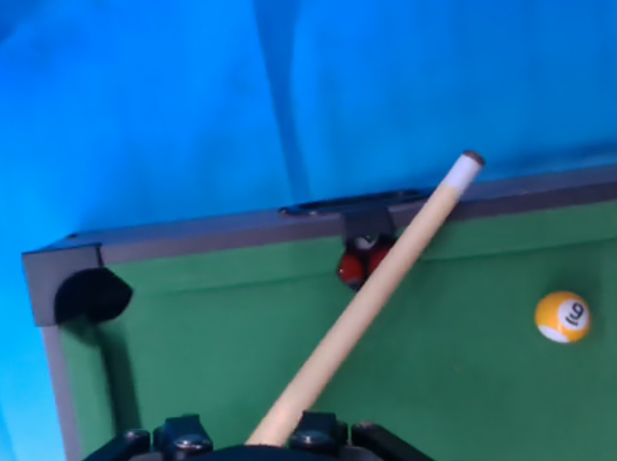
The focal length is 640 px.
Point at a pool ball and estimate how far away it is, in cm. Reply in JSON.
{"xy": [564, 317], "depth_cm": 31.3}
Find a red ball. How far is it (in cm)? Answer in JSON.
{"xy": [356, 264], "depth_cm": 36.0}
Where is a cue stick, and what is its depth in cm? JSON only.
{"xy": [363, 305], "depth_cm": 30.8}
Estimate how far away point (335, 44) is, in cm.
36.7
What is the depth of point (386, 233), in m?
0.316
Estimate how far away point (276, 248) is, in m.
0.318
